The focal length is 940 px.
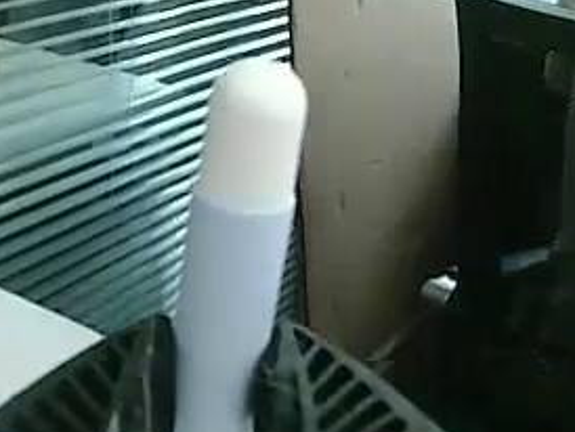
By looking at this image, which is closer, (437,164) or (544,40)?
(544,40)

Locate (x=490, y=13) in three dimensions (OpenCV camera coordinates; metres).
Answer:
(0.142, -0.143, 0.670)

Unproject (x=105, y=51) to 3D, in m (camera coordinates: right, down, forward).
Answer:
(-0.200, -0.182, 1.030)

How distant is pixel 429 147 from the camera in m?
1.390

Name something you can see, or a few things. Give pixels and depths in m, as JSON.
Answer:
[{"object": "pale cylindrical pen", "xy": [229, 296], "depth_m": 0.129}]

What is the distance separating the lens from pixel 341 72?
120.0 cm

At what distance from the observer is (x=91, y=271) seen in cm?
107.4

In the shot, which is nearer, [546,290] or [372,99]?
[546,290]

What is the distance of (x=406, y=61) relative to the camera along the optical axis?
1301 millimetres

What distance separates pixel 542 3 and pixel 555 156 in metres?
0.176

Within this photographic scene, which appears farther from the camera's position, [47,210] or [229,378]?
[47,210]

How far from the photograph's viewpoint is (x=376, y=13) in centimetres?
122.9

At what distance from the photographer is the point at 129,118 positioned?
107.7 centimetres

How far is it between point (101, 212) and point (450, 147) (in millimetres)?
594

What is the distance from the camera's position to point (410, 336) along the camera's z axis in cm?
146.1

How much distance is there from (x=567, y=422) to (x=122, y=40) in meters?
0.604

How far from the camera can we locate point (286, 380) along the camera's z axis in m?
0.125

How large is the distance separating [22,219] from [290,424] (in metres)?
0.905
